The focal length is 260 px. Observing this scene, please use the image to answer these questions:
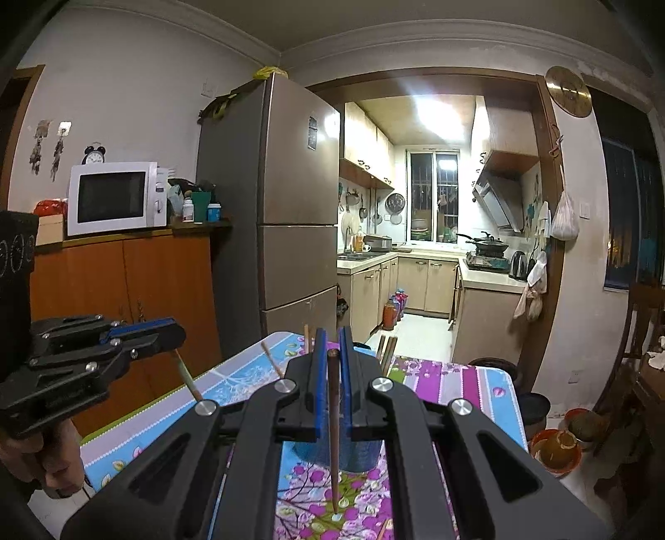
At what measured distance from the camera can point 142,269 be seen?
73.7 cm

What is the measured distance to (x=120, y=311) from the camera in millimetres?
658

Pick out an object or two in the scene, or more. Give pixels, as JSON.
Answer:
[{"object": "dark blue holder", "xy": [339, 455]}]

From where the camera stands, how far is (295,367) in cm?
9.4

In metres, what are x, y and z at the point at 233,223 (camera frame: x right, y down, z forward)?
(-0.443, -0.227, 1.054)

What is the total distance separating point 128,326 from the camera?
0.119 m

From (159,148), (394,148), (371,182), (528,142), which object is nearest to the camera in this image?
(159,148)

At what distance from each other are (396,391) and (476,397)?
0.577 metres

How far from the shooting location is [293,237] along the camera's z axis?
1.103 m

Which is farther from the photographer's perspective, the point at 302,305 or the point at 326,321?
the point at 326,321

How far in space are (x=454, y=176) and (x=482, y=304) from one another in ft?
7.902

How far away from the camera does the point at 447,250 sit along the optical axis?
3138mm

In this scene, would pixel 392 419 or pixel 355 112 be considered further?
pixel 355 112

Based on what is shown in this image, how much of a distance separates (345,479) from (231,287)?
98.0cm

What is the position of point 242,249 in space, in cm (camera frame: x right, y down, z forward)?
(-39.1, -10.7, 104.1)

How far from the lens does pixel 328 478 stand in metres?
0.310

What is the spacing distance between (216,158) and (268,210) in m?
0.493

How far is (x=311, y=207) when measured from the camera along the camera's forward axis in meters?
1.188
